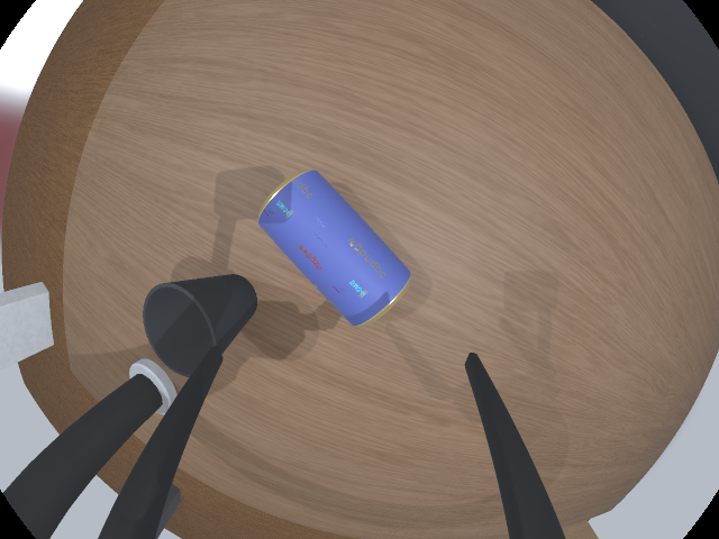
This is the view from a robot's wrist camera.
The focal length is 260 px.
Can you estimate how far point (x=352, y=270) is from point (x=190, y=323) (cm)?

17

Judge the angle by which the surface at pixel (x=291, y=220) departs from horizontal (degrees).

8

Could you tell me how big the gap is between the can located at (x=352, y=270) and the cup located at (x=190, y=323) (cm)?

6

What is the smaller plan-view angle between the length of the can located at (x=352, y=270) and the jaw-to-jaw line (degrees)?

47

